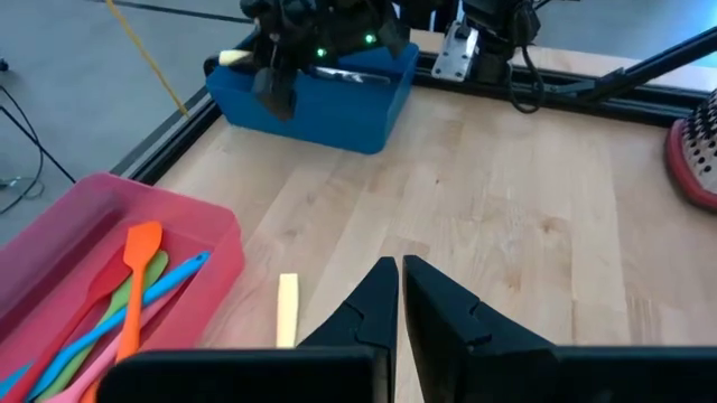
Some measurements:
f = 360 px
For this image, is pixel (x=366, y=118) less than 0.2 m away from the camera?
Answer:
nope
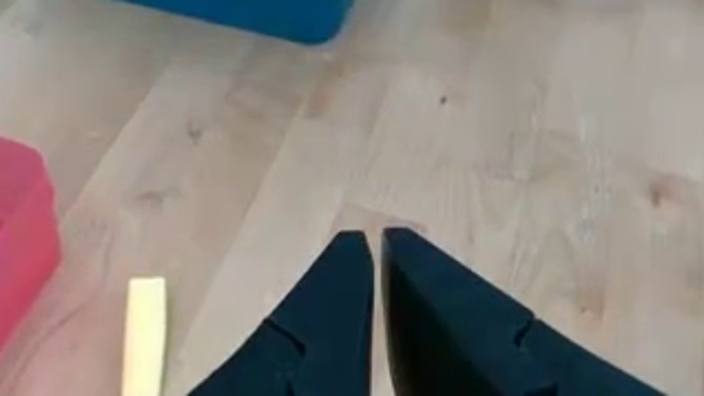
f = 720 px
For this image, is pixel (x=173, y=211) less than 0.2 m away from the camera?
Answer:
nope
